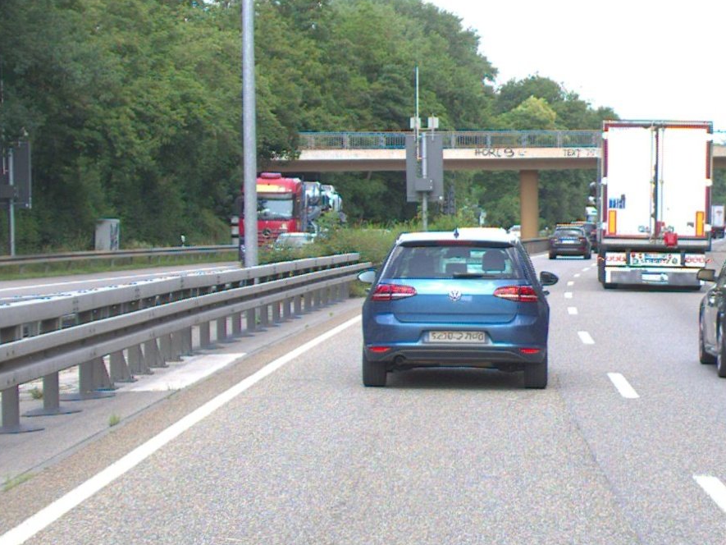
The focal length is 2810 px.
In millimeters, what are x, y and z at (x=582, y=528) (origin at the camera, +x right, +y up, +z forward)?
(1104, -1286, 14148)

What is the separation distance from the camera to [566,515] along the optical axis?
583 inches

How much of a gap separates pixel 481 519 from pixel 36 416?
7.40 m

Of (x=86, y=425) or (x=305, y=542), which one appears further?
(x=86, y=425)

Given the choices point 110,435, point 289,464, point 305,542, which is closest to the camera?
point 305,542

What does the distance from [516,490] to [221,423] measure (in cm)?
538

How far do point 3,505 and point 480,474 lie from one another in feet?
10.9

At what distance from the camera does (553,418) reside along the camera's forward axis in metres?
22.1

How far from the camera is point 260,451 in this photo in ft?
61.1

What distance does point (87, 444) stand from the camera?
19.4 metres

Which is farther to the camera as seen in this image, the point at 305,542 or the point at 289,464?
the point at 289,464

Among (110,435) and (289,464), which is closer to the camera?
(289,464)

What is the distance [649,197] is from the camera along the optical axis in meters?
64.8

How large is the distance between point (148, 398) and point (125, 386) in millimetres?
1016

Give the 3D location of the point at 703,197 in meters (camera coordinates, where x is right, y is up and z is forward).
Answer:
(7.86, 1.72, 64.73)

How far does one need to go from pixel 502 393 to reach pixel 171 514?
10.4 metres

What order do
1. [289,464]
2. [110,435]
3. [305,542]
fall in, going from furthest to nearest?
[110,435] > [289,464] > [305,542]

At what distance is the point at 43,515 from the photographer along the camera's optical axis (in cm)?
1457

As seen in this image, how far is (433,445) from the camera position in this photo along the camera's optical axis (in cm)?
1932

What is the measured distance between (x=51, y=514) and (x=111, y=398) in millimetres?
10261

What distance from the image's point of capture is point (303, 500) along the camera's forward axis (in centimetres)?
1545

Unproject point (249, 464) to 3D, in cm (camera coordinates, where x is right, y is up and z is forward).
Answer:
(-71, -120, 1778)

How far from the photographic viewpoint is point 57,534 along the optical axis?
13.8 meters
